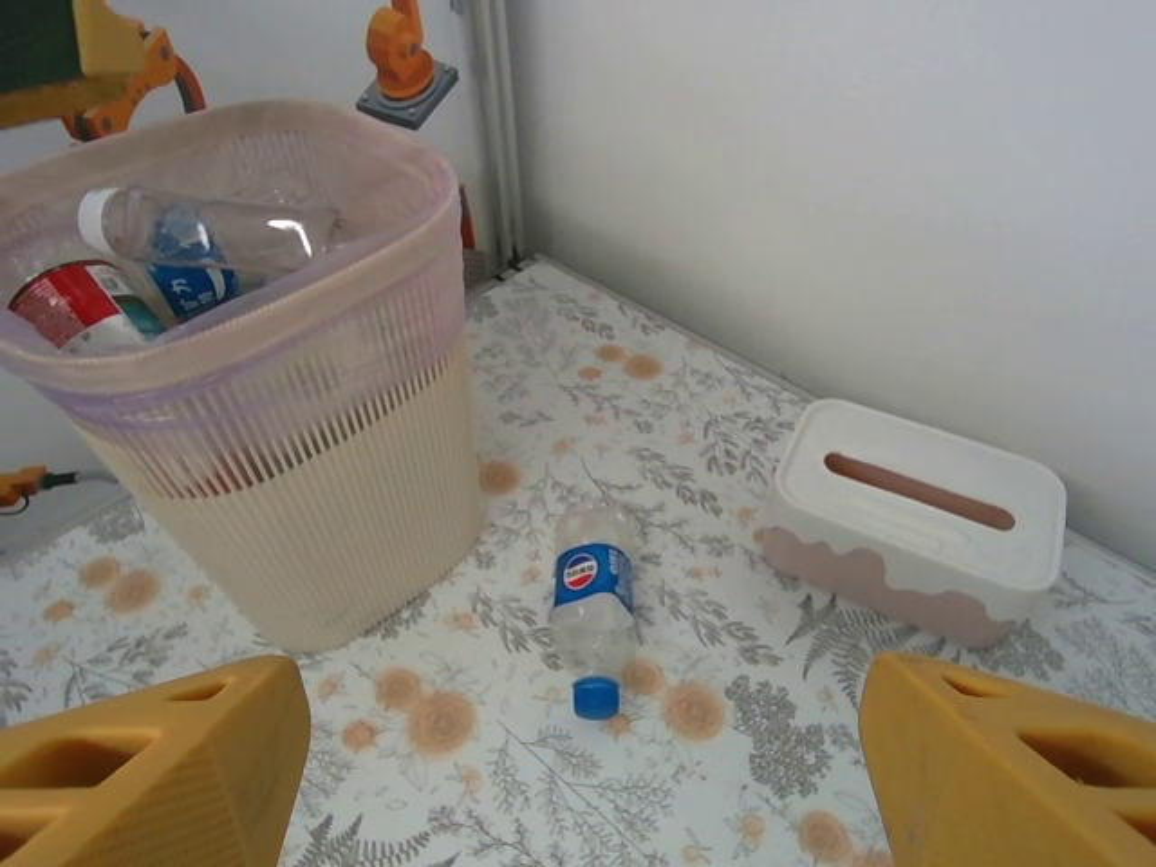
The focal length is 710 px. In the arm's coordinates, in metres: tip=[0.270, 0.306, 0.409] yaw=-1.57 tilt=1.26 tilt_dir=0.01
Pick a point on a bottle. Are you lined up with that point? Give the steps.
Bottle: at (591, 618)
Where the gripper would land if it went straight down: below the picture
Gap right in the picture ≈ -0.001 m
Gap up in the picture ≈ 0.214 m
Picture right, in the arm's axes = (cos(yaw), sin(yaw)) = (cos(-1.57), sin(-1.57)) = (0.001, -1.000)
Picture up, in the arm's axes = (-sin(yaw), cos(yaw)) = (1.000, 0.001)
Move = gap right × picture right + gap up × picture up = -0.001 × (0.001, -1.000) + 0.214 × (1.000, 0.001) = (0.214, 0.001) m
Goal = tip + move = (0.270, 0.306) + (0.214, 0.001) = (0.484, 0.307) m
Distance to move = √(0.214² + 0.001²) = 0.214 m
Lined up (within 0.02 m)? 0.214 ≥ 0.02, so no
